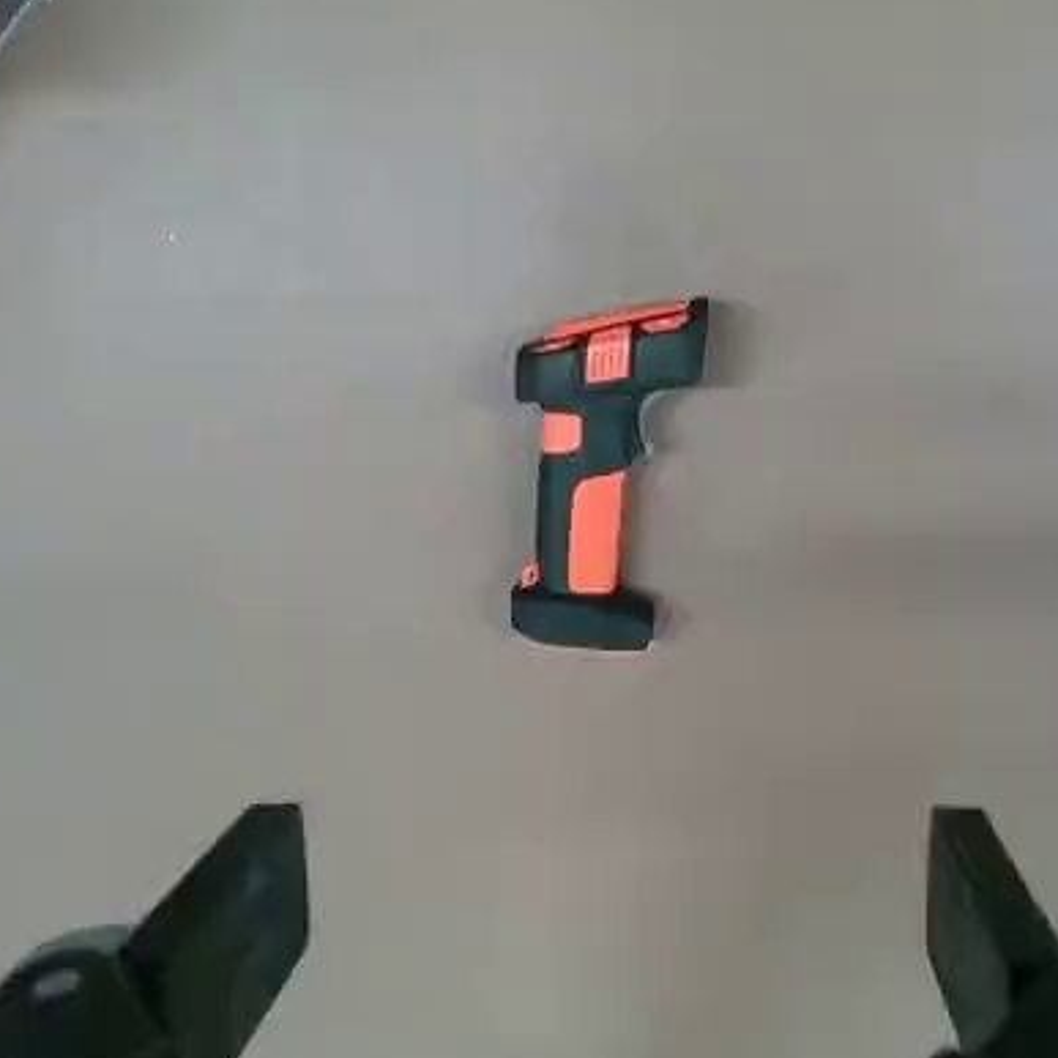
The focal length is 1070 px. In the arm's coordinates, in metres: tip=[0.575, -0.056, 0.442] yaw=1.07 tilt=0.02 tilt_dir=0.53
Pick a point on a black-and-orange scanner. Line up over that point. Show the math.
Black-and-orange scanner: at (594, 477)
Where the gripper would land: (664, 461)
Error right in the picture ≈ -0.036 m
Error up in the picture ≈ -0.001 m
Picture right, in the arm's axes = (cos(yaw), sin(yaw)) = (cos(1.07), sin(1.07)) = (0.480, 0.877)
Picture up, in the arm's axes = (-sin(yaw), cos(yaw)) = (-0.877, 0.480)
Move = error right × picture right + error up × picture up = -0.036 × (0.480, 0.877) + (-0.001) × (-0.877, 0.480) = (-0.016, -0.032) m
Target = tip + move = (0.575, -0.056) + (-0.016, -0.032) = (0.559, -0.088) m
Length of the move = √((-0.016)² + (-0.032)²) = 0.036 m
Lined up to begin with (within 0.02 m)? 0.036 ≥ 0.02, so no
